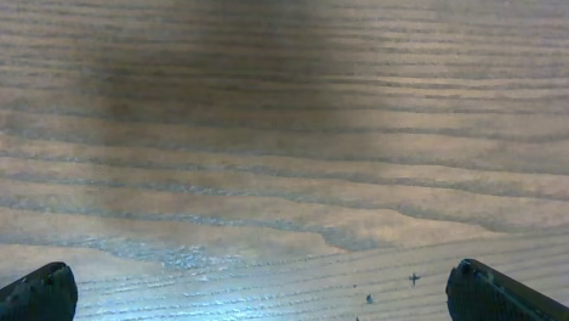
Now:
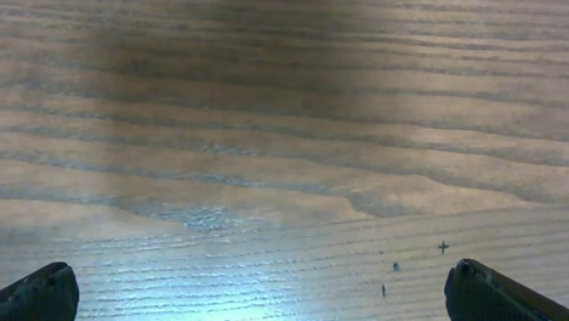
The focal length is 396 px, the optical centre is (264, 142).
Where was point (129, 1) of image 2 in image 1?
[108, 50]
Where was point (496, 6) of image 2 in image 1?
[456, 48]
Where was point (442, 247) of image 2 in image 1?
[413, 278]
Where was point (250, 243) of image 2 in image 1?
[227, 281]
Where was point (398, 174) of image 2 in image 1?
[369, 209]
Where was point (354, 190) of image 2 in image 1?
[327, 225]
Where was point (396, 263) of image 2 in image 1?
[369, 296]
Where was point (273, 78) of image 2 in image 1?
[247, 120]
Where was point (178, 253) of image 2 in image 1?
[156, 293]
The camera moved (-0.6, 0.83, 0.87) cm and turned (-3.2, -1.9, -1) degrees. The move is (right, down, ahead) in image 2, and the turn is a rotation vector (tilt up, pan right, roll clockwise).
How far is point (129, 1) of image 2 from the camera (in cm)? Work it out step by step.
Match in image 1: (108, 50)
Lens distortion: small
Without the rotation = (108, 50) rotated by (3.2, 1.9, 1) degrees = (123, 25)
Parallax in y = 25 − 1 = 24 px
Pixels from centre = 25 − 142 = -117 px
Depth = (focal length × move down − pixels from centre × move ahead) / parallax = (396 × 0.83 − (-117) × 0.87) / 24 = (328.68 − (-101.79)) / 24 = 430.47 / 24 = 17.9 cm
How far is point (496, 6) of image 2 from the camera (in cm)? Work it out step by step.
Match in image 1: (456, 48)
Lens distortion: small
Without the rotation = (456, 48) rotated by (3.2, 1.9, 1) degrees = (477, 26)
Parallax in y = 26 − 6 = 20 px
Pixels from centre = 26 − 142 = -116 px
Depth = (focal length × move down − pixels from centre × move ahead) / parallax = (396 × 0.83 − (-116) × 0.87) / 20 = (328.68 − (-100.92)) / 20 = 429.6 / 20 = 21.5 cm
